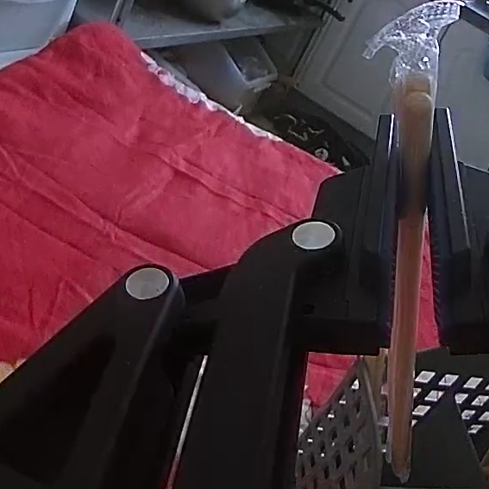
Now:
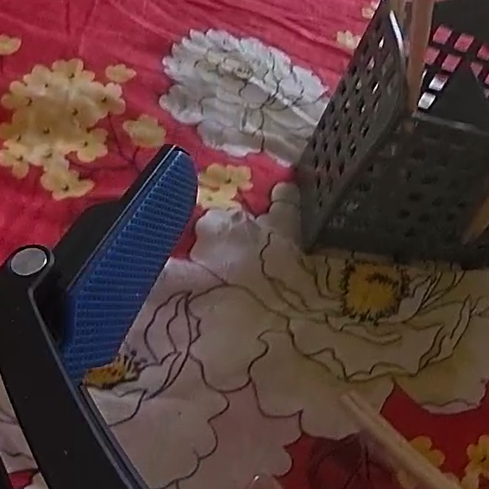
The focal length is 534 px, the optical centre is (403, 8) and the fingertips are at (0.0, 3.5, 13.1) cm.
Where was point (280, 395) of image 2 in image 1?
out of view
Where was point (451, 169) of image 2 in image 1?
out of view
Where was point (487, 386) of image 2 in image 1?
out of view
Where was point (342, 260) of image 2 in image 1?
out of view
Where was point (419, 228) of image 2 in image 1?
out of view
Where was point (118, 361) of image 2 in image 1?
out of view
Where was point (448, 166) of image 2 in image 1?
out of view
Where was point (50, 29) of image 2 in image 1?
[13, 320]
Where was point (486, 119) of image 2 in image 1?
[470, 463]
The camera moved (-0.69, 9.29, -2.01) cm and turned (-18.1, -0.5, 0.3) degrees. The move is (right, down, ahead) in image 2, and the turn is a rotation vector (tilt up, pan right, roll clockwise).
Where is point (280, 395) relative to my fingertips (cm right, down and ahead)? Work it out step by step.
Match in image 1: out of view, so can't triangulate
Depth ≈ 17.5 cm
Right of the camera ≈ -5.1 cm
Down from the camera ≈ 16.2 cm
From the fingertips = (right, down, depth) − fingertips = (-5.1, 16.2, 17.5) − (0.0, 3.5, 13.1) = (-5.1, 12.7, 4.4) cm
Would the fingertips close on that exact spot? no
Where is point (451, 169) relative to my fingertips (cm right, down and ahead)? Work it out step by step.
Match in image 1: out of view, so can't triangulate
Depth ≈ 24.2 cm
Right of the camera ≈ 2.2 cm
Down from the camera ≈ 7.6 cm
From the fingertips = (right, down, depth) − fingertips = (2.2, 7.6, 24.2) − (0.0, 3.5, 13.1) = (2.2, 4.1, 11.1) cm
Would the fingertips close on that exact spot? no
